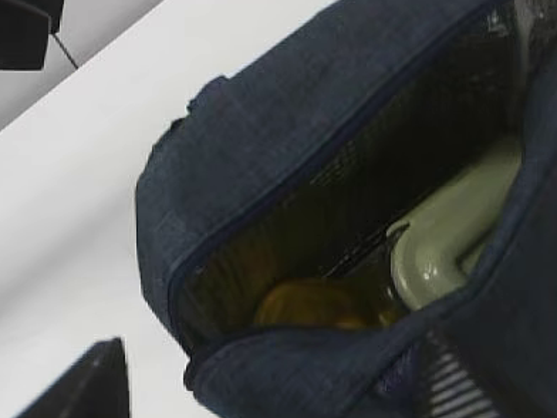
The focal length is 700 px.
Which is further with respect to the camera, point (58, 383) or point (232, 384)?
point (232, 384)

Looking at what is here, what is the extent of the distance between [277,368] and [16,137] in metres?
0.653

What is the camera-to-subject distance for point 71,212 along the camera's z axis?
630mm

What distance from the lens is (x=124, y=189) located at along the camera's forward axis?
623 mm

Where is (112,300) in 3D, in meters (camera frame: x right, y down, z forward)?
(-0.125, 0.069, 0.523)

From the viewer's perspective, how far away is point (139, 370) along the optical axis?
18.29 inches

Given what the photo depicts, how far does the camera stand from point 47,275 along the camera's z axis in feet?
1.897

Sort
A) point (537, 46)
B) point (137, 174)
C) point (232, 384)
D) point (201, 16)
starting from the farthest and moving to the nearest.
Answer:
point (201, 16)
point (137, 174)
point (537, 46)
point (232, 384)

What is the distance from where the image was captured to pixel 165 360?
0.461 m

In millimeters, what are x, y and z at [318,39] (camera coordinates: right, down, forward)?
(16, -66, 274)

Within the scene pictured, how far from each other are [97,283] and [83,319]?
33mm

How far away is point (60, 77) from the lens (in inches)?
33.11

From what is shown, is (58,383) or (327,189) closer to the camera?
(58,383)

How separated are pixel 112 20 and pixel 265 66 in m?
0.623

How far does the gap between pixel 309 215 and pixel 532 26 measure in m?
0.135

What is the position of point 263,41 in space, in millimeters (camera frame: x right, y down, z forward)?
(-15, -168, 709)

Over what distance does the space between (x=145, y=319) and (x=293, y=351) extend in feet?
0.973

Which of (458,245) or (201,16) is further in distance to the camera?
(201,16)

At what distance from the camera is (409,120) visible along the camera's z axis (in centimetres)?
36.4

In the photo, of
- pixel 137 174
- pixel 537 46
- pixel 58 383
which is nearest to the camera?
pixel 58 383

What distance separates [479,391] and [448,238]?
0.642ft

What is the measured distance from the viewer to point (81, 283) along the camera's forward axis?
0.553m

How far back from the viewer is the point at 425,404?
11.2 cm
